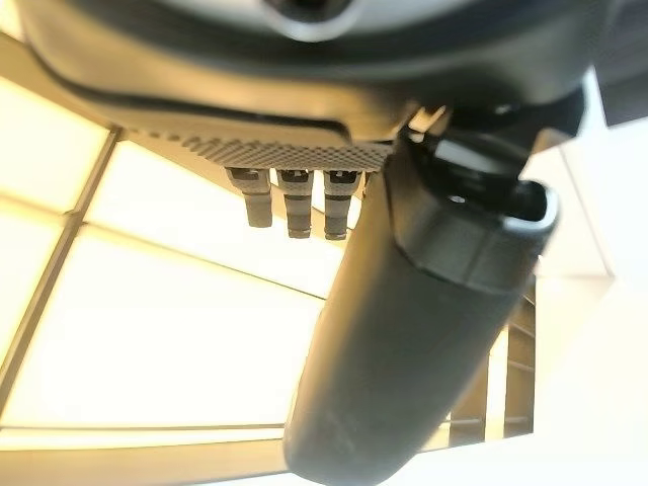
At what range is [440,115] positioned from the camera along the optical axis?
52mm

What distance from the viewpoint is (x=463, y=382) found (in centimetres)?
7.2

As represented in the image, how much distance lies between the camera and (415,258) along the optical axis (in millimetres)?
57

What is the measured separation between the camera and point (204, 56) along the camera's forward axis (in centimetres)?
4.7

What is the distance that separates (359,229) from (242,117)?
1.28 inches

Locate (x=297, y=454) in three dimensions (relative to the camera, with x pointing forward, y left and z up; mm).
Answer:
(93, 12, -60)

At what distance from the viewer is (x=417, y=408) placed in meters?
0.074

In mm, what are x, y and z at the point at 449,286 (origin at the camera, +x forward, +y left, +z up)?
(58, -21, -6)

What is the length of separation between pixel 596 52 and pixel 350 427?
0.089 meters

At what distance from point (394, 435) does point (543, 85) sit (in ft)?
0.268

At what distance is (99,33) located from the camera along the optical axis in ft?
0.146

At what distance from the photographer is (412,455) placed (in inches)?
3.41

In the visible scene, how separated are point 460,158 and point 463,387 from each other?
0.174ft

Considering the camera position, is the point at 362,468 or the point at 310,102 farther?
the point at 362,468

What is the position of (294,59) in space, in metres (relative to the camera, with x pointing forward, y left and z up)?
(0.048, 0.007, 0.031)

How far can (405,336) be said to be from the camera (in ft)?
0.212

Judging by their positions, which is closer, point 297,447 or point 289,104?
point 289,104

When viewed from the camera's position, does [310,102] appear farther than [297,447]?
No

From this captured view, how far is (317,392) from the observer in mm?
80
